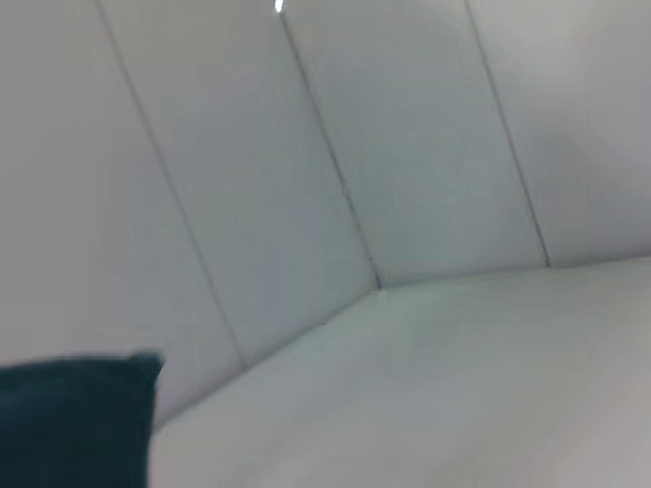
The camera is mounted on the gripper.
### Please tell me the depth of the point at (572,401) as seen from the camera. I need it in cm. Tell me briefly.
Looks like 58.2 centimetres.

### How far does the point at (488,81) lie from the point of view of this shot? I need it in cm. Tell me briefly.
It's 103.8 centimetres away.

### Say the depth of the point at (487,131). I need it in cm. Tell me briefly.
Maybe 106.5 centimetres.

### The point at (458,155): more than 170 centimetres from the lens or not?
nope

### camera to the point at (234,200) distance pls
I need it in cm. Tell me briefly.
109.4 centimetres or so.

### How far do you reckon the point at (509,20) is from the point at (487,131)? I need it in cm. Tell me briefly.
18.0 centimetres

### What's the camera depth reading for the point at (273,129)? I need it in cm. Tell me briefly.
Depth: 118.4 centimetres.

